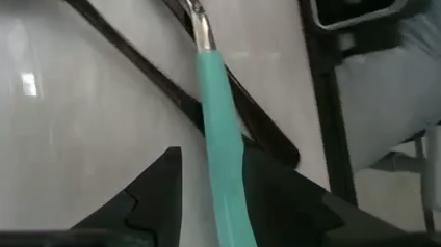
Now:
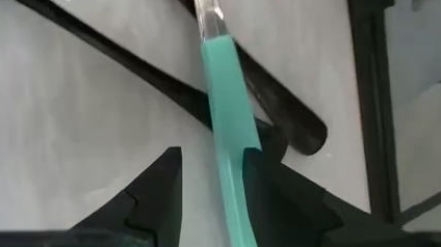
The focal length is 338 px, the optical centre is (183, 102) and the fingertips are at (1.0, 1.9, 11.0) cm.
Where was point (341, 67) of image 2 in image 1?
[307, 109]
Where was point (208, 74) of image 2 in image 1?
[203, 82]
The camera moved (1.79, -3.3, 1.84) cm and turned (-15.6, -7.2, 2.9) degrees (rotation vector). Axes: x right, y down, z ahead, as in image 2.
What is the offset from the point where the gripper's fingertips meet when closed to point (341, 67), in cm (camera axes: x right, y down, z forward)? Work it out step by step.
In image 1: (307, 109)
Lens distortion: small
Corrected for the turn = (307, 109) rotated by (15.6, 7.2, -2.9) degrees = (361, 4)
Shift in y = 4 − 67 = -63 px
Pixels from centre = 4 − 102 = -98 px
Depth = (focal length × move down − pixels from centre × move ahead) / shift = (338 × (-3.3) − (-98) × 1.84) / (-63) = (-1115.4 − (-180.32)) / (-63) = -935.08 / (-63) = 14.8 cm
Right of the camera = (x − centre x) × depth / focal length = (341 − 183) × 14.8 / 338 = 6.9 cm
Down from the camera = (y − centre y) × depth / focal length = (67 − 102) × 14.8 / 338 = -1.5 cm
Offset = (right, down, depth) − fingertips = (6.9, -1.5, 14.8) − (1.0, 1.9, 11.0) = (5.9, -3.4, 3.8) cm
Between the fingers? no
